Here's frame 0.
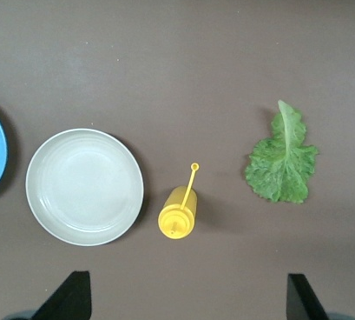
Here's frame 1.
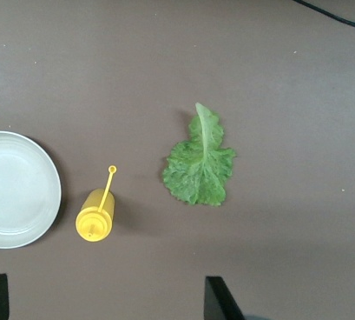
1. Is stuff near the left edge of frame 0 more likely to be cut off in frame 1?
yes
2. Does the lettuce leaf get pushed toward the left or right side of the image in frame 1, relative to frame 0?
left
